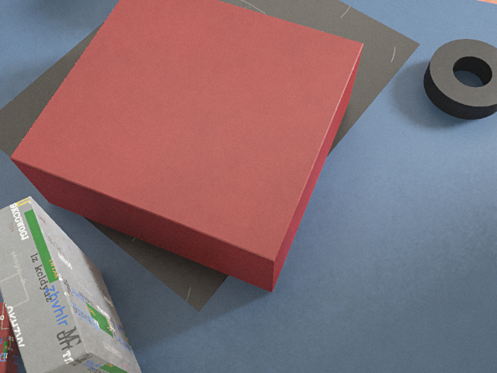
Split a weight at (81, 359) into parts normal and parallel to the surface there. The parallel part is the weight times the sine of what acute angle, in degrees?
~89 deg
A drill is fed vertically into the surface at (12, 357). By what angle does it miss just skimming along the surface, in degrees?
~0 deg
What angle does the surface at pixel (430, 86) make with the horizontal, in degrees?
~90 deg
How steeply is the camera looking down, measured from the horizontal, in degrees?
~64 deg
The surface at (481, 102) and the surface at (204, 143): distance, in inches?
~9.1 inches
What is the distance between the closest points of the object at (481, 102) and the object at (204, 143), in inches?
~2.6 inches
